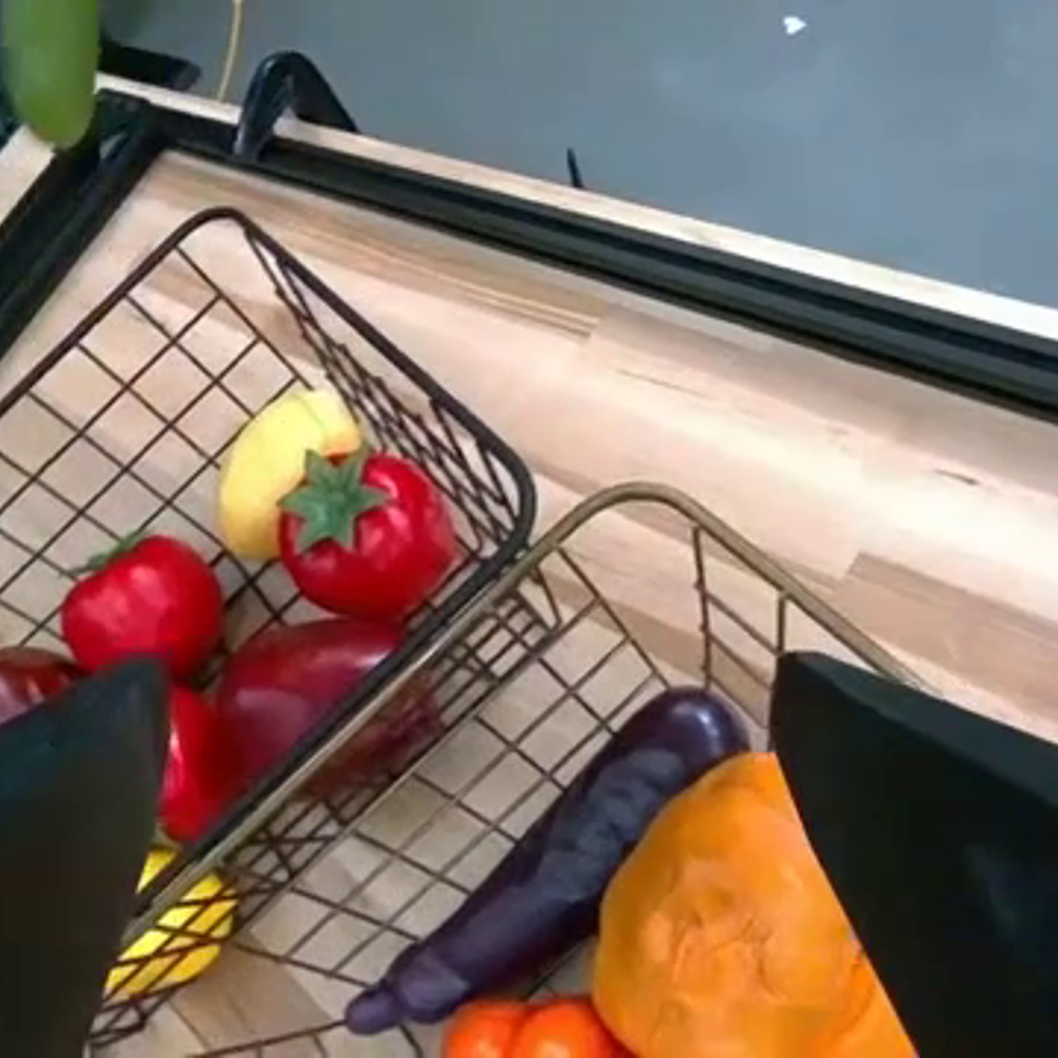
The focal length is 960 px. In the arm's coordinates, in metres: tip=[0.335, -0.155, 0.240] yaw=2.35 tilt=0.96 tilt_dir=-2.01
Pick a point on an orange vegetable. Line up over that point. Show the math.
Orange vegetable: pixel (733, 941)
Spot straight below the gripper: (736, 907)
Gap right in the picture ≈ -0.002 m
Gap up in the picture ≈ -0.008 m
Picture right, in the arm's axes = (cos(yaw), sin(yaw)) = (cos(2.35), sin(2.35)) = (-0.703, 0.711)
Picture up, in the arm's axes = (-sin(yaw), cos(yaw)) = (-0.711, -0.703)
Move = gap right × picture right + gap up × picture up = -0.002 × (-0.703, 0.711) + (-0.008) × (-0.711, -0.703) = (0.007, 0.004) m
New position = tip + move = (0.335, -0.155) + (0.007, 0.004) = (0.342, -0.151) m
Distance to move = √(0.007² + 0.004²) = 0.008 m
Lined up already (within 0.02 m)? 0.008 < 0.02, so yes
